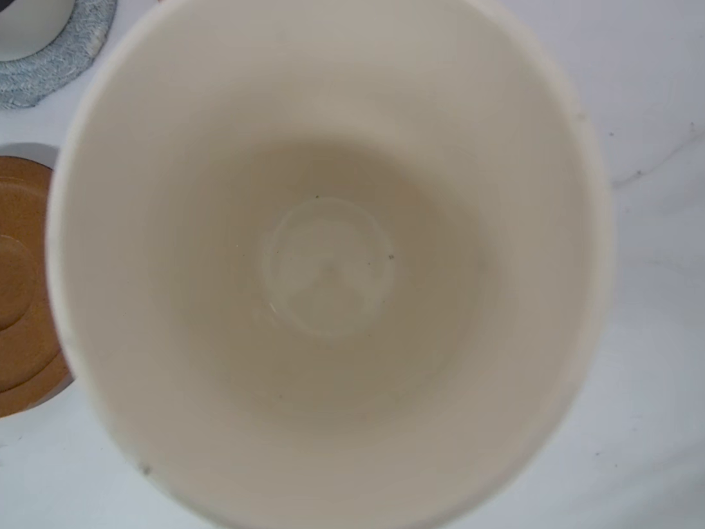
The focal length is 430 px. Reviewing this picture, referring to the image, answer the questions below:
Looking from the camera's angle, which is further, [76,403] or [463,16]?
[76,403]

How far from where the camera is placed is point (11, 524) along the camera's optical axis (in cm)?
17.8

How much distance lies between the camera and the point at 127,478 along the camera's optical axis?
0.599 feet

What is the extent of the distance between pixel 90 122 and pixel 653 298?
0.22 meters

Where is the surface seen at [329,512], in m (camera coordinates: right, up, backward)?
(-0.004, -0.033, -0.063)

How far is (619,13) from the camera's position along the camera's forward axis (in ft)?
0.71

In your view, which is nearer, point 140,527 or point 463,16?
point 463,16

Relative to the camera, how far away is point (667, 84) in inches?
8.42

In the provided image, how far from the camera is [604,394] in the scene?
7.73 inches

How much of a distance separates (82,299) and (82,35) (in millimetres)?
200

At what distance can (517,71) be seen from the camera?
2.56 inches

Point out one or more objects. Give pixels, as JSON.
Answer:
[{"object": "pale pink mug", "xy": [317, 211]}]

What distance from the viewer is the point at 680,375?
19.9cm

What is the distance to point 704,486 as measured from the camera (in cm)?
19.4

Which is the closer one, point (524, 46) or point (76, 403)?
point (524, 46)

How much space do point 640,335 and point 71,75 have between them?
286 millimetres

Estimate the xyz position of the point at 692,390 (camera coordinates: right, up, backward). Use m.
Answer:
(0.143, -0.049, -0.198)
